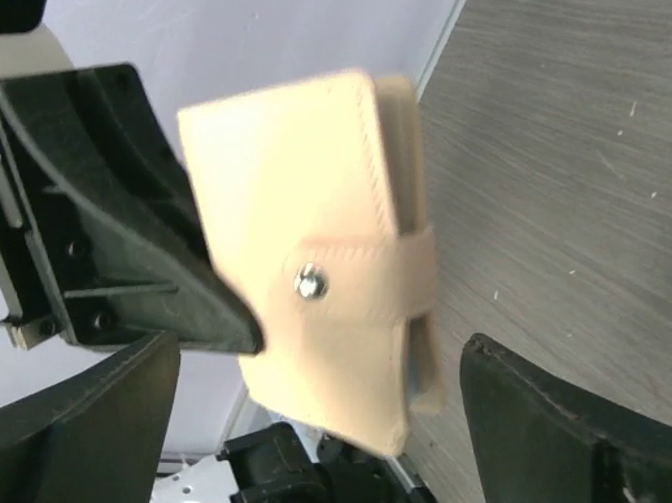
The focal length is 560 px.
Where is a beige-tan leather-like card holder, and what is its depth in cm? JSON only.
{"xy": [304, 148], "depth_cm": 14.3}
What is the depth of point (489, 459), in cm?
12.4
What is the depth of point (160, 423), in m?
0.134
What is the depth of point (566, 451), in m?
0.085
